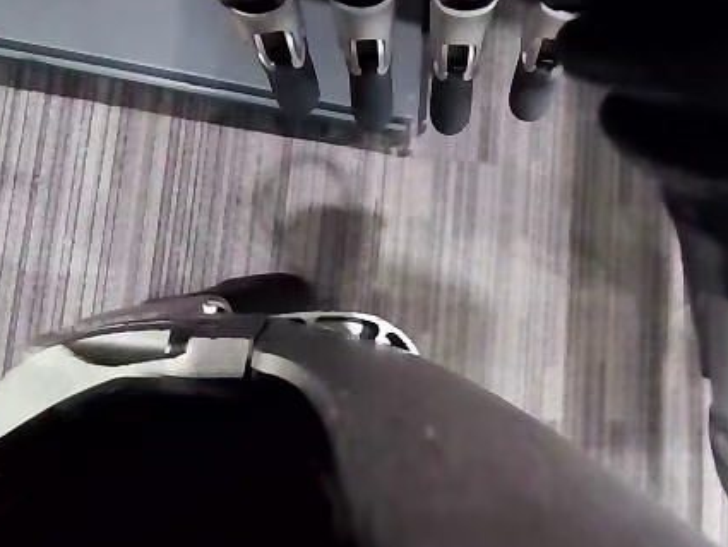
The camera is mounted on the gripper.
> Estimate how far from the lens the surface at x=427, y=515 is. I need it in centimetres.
Around 9.7 centimetres
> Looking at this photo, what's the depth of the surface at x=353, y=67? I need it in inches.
Around 6.2 inches
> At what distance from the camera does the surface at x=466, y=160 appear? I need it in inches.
Around 25.1 inches
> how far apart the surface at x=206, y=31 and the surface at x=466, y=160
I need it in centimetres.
Around 32.8 centimetres
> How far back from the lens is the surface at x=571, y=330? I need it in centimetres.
Around 66.6 centimetres
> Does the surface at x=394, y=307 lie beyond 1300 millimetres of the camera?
No
